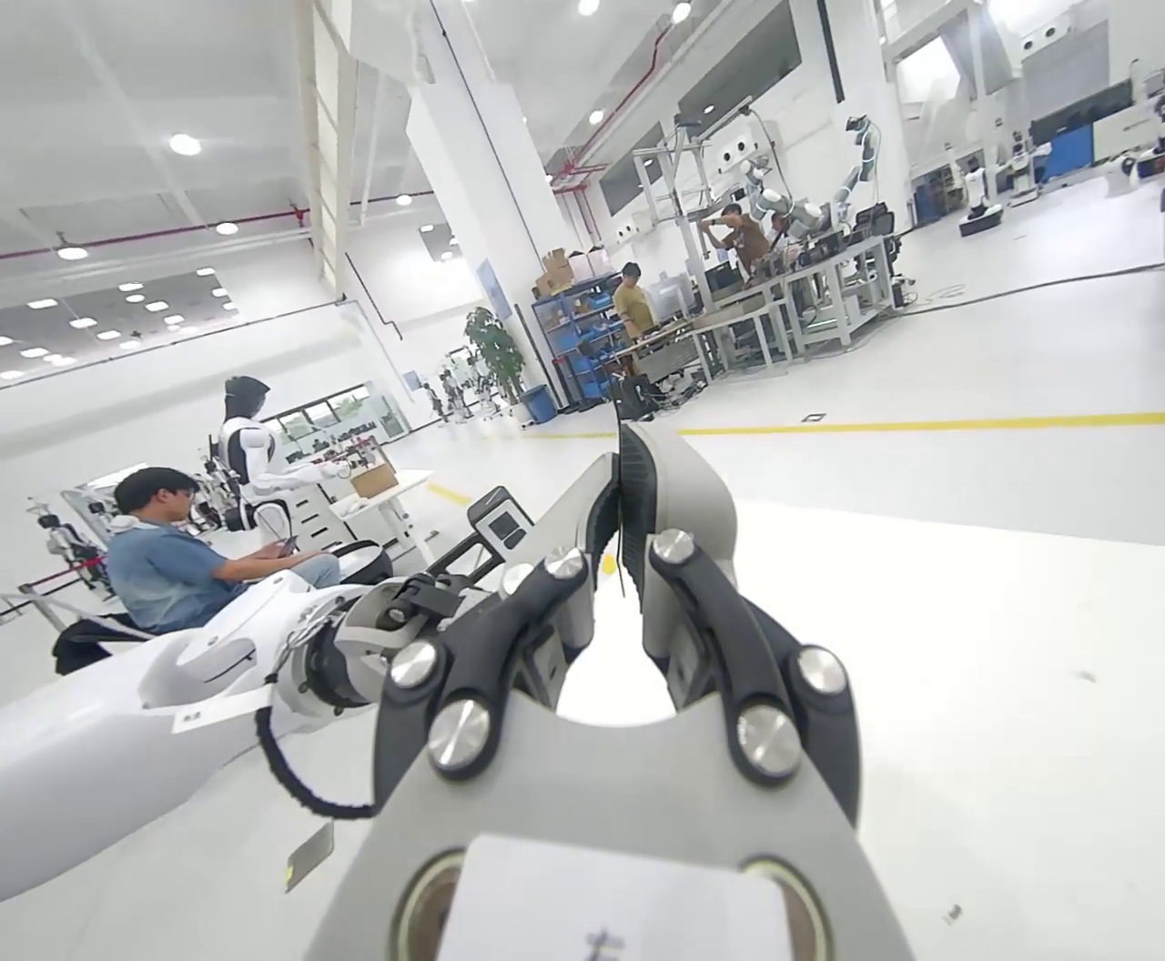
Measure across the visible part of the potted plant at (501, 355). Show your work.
Real size ≈ 130.5 cm
Edges: (472, 311), (524, 390)
Size in the image = sqrt((524 - 472)^2 + (390 - 311)^2) = 95 px
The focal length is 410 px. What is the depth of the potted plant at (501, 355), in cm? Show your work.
Depth = focal length * real size / size in the image = 410 * 130.5 / 95 = 563.2 cm
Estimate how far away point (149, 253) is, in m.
5.365
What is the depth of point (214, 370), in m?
5.860
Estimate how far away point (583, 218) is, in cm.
709.9
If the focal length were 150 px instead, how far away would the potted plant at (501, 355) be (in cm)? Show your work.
Depth = focal length * real size / size in the image = 150 * 130.5 / 95 = 206.1 cm
